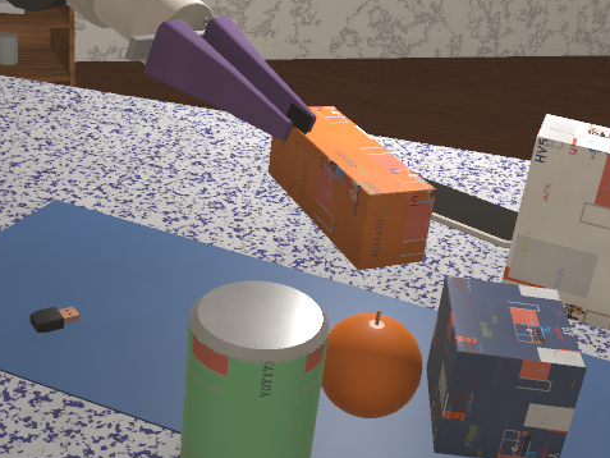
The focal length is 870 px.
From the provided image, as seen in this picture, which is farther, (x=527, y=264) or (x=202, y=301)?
(x=527, y=264)

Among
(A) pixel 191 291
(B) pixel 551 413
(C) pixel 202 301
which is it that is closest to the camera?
(C) pixel 202 301

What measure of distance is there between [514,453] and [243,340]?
0.208 m

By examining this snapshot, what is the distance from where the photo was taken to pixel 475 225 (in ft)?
2.718

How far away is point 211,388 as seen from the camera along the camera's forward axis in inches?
17.61

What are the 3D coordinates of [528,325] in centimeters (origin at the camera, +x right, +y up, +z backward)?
(14.1, -6.1, -54.3)

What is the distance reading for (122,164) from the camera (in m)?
0.883

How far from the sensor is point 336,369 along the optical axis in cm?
54.0

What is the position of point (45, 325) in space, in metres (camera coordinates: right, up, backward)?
(-0.178, -0.066, -0.611)

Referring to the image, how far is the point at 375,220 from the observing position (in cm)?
72.5

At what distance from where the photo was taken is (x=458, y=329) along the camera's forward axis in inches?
20.86

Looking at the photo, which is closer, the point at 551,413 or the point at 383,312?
the point at 551,413

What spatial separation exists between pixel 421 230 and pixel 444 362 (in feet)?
0.723

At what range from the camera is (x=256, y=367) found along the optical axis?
0.434m

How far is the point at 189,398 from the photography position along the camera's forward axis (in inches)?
18.36

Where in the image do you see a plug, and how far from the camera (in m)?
[53,319], 0.615 m

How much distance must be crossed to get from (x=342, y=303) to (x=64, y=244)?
0.233 metres

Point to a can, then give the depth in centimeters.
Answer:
(251, 395), 44.1 centimeters

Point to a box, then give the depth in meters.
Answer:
(354, 191), 0.733 meters

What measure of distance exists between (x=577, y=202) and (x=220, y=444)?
0.355 metres
